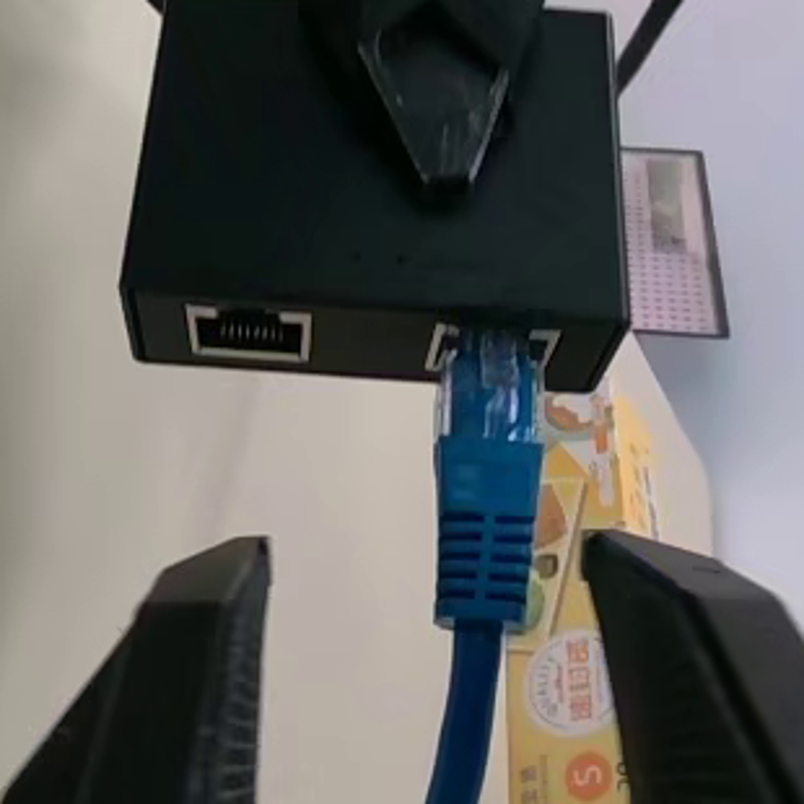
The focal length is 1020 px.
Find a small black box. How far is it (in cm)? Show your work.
Pixel: (283, 247)
Opposite edges: (140, 169), (621, 204)
Apparent size = √((621 - 140)² + (204 - 169)²) = 482 px
Physical size ≈ 5.6 cm
Depth = focal length × physical size / apparent size = 1020 × 5.6 / 482 = 11.9 cm
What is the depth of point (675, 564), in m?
0.087
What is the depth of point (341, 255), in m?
0.116
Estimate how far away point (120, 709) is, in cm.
7.1
